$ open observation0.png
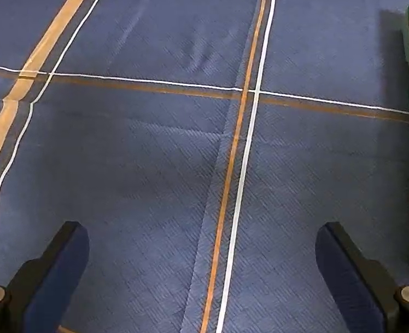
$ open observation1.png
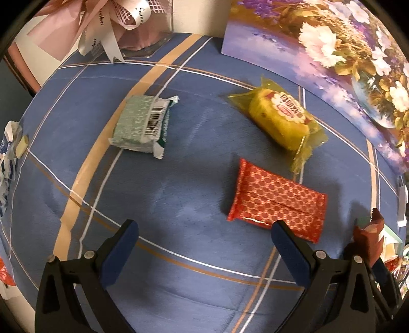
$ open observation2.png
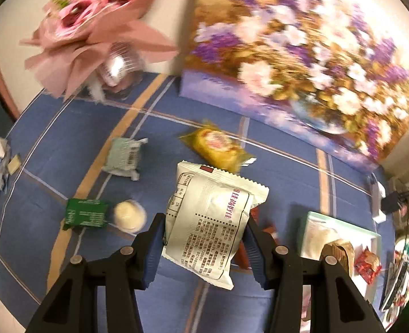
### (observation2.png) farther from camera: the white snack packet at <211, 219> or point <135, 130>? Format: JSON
{"estimate": "point <135, 130>"}

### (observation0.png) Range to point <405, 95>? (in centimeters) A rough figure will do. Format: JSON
{"estimate_cm": 25}

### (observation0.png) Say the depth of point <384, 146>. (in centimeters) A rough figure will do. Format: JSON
{"estimate_cm": 23}

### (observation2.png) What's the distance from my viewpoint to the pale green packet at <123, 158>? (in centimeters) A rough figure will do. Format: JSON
{"estimate_cm": 25}

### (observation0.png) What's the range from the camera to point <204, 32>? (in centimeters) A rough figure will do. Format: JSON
{"estimate_cm": 30}

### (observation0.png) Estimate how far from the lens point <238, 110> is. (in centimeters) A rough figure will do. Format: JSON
{"estimate_cm": 26}

